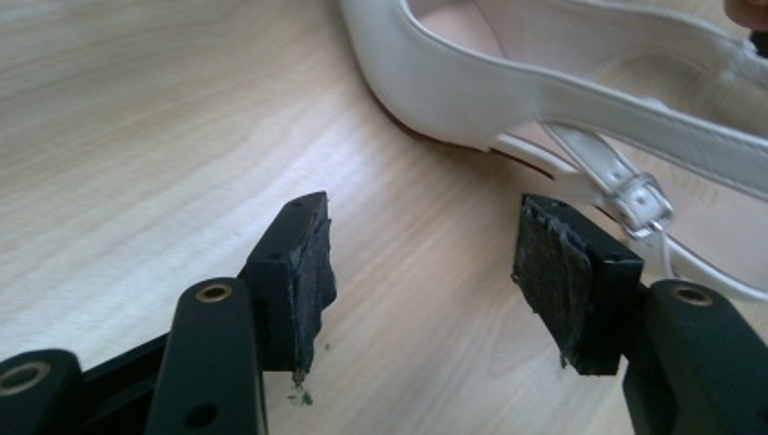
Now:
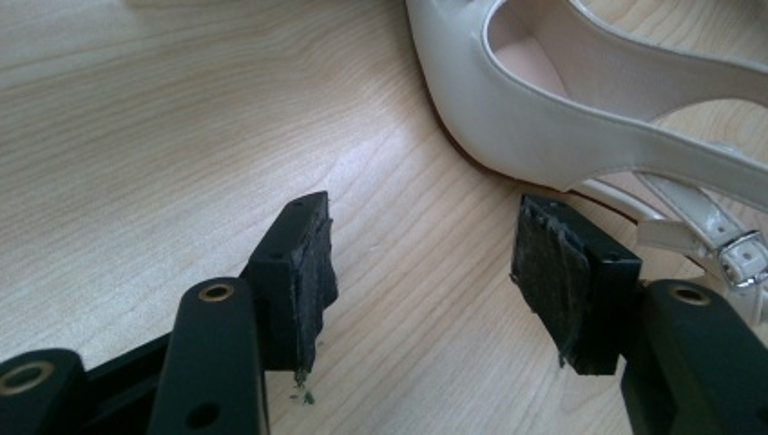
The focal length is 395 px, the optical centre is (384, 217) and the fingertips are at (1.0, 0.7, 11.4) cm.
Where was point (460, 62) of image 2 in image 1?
[382, 24]
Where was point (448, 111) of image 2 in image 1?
[373, 75]
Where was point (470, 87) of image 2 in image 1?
[391, 50]
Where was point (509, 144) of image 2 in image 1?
[431, 104]
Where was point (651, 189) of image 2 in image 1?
[554, 138]
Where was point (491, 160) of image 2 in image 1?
[417, 123]
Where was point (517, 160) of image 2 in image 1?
[438, 120]
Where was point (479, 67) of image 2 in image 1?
[397, 26]
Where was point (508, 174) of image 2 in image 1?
[434, 137]
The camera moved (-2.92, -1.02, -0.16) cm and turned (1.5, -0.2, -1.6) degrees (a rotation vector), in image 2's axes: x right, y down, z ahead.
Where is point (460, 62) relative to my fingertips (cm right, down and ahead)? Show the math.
Match in image 1: (382, 24)
Lens distortion: small
With the camera's turn undone = (382, 24) rotated by (-1.5, 0.2, 1.6) degrees = (389, 37)
Disparity in x = 389 - 460 = -71 px
Pixels from centre = 389 - 384 = 5 px
Depth = (focal length · move right - pixels from centre · move ahead) / disparity = (395 · (-2.92) - 5 · (-0.16)) / (-71) = (-1153.4 - (-0.8)) / (-71) = -1152.6 / (-71) = 16.2 cm
Right of the camera = (x - centre x) · depth / focal length = (460 - 384) · 16.2 / 395 = 3.1 cm
Down from the camera = (y - centre y) · depth / focal length = (62 - 217) · 16.2 / 395 = -6.4 cm
From the fingertips = (right, down, depth) - fingertips = (3.1, -6.4, 16.2) - (1.0, 0.7, 11.4) = (2.1, -7.1, 4.8) cm
Would closing now pinch that exact spot? no
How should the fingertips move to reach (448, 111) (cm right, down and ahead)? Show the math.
Match in image 1: (373, 75)
Lens distortion: small
With the camera's turn undone = (373, 75) rotated by (-1.5, 0.2, 1.6) degrees = (378, 86)
Disparity in x = 378 - 448 = -70 px
Pixels from centre = 378 - 384 = -6 px
Depth = (focal length · move right - pixels from centre · move ahead) / disparity = (395 · (-2.92) - (-6) · (-0.16)) / (-70) = (-1153.4 - 0.96) / (-70) = -1154.36 / (-70) = 16.5 cm
Right of the camera = (x - centre x) · depth / focal length = (448 - 384) · 16.5 / 395 = 2.7 cm
Down from the camera = (y - centre y) · depth / focal length = (111 - 217) · 16.5 / 395 = -4.4 cm
From the fingertips = (right, down, depth) - fingertips = (2.7, -4.4, 16.5) - (1.0, 0.7, 11.4) = (1.7, -5.1, 5.1) cm
Would closing now pinch that exact spot? no
